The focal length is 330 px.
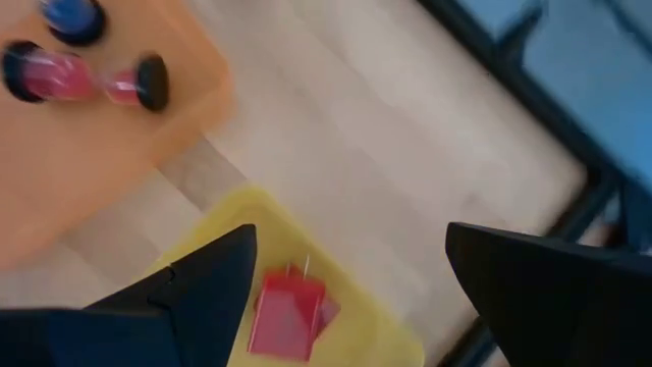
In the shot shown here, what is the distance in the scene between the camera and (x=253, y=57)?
0.996 ft

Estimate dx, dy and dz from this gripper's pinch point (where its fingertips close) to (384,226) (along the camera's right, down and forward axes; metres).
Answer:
(0.045, 0.022, 0.195)

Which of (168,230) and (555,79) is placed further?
(555,79)

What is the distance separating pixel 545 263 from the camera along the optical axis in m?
0.07

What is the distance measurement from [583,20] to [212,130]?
395mm

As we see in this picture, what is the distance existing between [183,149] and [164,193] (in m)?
0.04

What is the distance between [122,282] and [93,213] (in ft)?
0.21

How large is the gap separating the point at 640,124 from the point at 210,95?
0.43 meters

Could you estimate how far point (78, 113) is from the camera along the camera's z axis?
0.28 metres

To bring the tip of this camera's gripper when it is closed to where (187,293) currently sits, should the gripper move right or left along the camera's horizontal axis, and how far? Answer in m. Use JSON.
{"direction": "left", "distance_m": 0.037}

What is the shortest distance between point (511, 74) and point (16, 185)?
442mm

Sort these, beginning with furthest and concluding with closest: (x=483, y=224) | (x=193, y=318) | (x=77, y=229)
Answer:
(x=483, y=224) > (x=77, y=229) > (x=193, y=318)

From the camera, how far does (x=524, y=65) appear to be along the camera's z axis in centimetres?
31.2

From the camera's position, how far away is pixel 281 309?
0.24 metres

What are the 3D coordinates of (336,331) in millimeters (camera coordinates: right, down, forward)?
(12, 130, 289)

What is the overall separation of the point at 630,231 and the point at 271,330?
33.7cm

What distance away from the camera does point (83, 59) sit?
28.3 centimetres

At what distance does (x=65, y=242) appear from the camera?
0.27 metres

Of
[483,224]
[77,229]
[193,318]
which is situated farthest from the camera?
[483,224]

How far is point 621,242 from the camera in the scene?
0.31 m

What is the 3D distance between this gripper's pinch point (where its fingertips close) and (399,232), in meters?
0.21

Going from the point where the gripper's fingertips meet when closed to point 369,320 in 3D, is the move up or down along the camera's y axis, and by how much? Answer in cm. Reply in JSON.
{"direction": "down", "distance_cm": 10.4}

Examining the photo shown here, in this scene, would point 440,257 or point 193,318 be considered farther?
point 440,257

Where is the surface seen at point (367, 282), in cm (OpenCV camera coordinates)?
(3.9, 9.0, 29.7)

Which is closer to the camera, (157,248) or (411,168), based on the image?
(157,248)

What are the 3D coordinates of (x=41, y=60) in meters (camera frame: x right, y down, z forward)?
(-0.211, -0.091, 0.246)

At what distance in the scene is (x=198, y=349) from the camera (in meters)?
0.07
